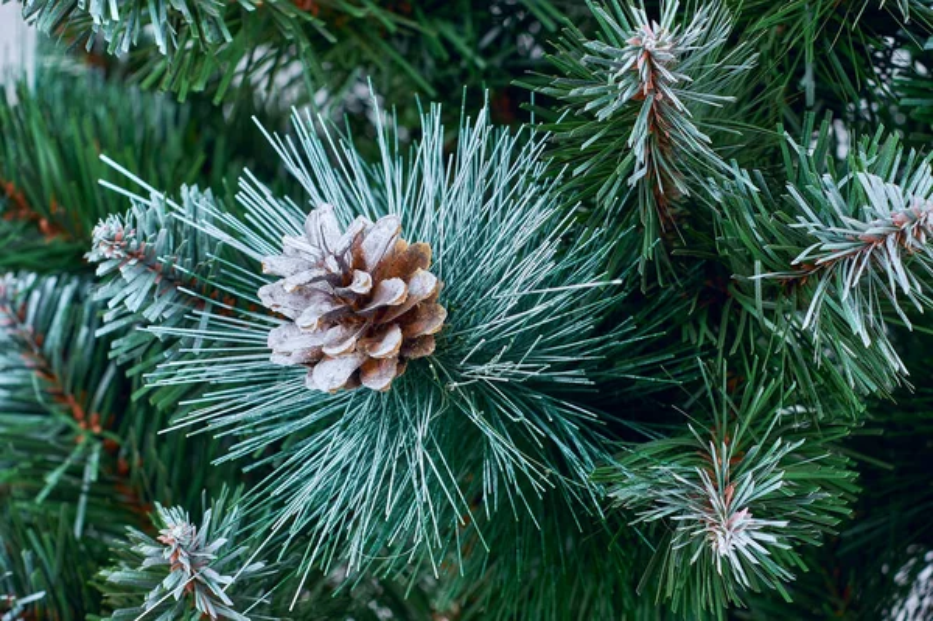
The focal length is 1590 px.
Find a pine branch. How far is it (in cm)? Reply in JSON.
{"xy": [437, 394], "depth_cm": 46.1}
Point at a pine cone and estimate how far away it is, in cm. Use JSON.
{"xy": [352, 302], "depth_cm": 43.1}
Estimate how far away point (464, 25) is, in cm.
55.8
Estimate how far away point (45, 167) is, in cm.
56.2
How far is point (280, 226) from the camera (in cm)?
47.2
